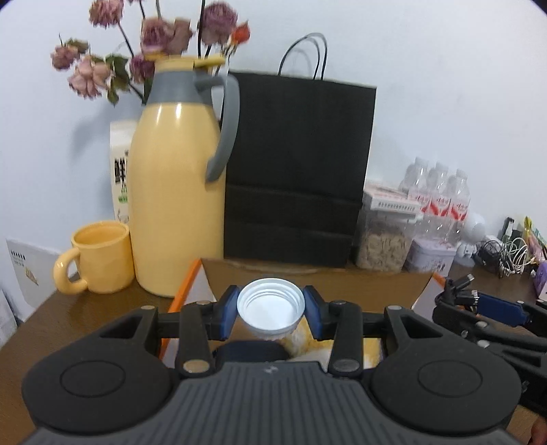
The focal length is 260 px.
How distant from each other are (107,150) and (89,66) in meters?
0.303

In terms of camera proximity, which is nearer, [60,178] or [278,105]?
[278,105]

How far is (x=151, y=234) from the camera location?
296 millimetres

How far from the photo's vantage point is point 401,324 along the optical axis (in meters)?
0.080

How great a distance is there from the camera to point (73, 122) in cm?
48.3

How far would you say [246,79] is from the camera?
0.375 metres

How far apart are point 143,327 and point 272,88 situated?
0.405 metres

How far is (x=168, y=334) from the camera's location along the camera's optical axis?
0.094 meters

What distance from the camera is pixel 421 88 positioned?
44.5 centimetres

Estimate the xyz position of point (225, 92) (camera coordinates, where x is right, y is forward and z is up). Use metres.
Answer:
(-0.049, 0.240, 0.143)

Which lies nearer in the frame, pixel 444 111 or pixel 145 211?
pixel 145 211

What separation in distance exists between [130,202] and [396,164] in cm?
52.3

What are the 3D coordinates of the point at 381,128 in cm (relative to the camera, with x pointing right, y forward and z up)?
(23.5, 48.7, 21.7)

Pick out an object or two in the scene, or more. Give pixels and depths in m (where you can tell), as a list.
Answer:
- white screw cap [270,308]
- yellow jug [178,205]: 0.288 m
- black paper bag [297,170]: 0.418 m
- yellow mug [99,257]: 0.284 m

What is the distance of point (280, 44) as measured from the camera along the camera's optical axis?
1.410 ft

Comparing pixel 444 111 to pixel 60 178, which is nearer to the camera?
pixel 444 111

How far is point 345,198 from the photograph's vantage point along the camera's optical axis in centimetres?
42.2

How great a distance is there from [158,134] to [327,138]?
0.261 m
